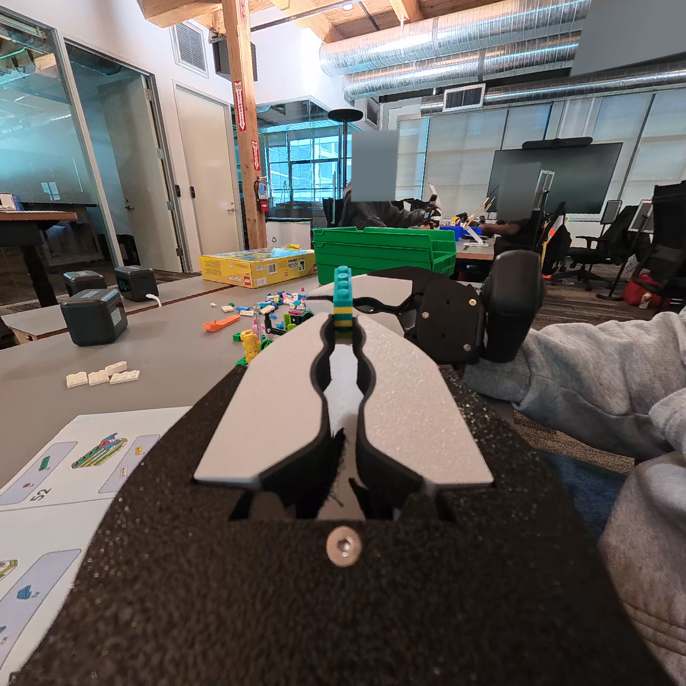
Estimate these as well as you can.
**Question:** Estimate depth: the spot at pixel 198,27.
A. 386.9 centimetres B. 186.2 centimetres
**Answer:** A

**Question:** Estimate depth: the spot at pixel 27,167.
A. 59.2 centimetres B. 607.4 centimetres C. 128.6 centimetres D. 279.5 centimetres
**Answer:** D

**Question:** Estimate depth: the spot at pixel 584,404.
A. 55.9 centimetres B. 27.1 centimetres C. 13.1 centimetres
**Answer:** B

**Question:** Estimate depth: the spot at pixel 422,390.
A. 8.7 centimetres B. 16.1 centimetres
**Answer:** A

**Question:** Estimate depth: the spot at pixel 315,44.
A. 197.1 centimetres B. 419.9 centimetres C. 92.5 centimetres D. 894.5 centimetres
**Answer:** B

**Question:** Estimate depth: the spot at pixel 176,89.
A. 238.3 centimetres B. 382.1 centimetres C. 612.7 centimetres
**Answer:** B

